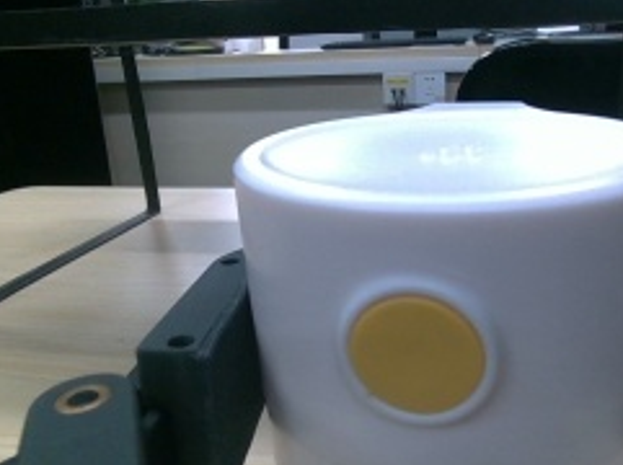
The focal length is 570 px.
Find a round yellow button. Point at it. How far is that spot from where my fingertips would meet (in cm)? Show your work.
Where the fingertips would meet: pixel (440, 280), depth: about 11.2 cm
Round yellow button: pixel (414, 342), depth: about 6.2 cm
Ahead = object depth - fingertip depth = 6.2 - 11.2 = -5.0 cm
Right of the fingertips: about -0.7 cm
Down from the fingertips: about 0.4 cm
Straight-line distance = sqrt(ahead^2 + right^2 + down^2) = sqrt((-5.0)^2 + (-0.7)^2 + 0.4^2) = 5.1 cm
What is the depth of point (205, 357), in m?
0.068
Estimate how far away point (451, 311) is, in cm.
6.0
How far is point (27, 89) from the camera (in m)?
1.340
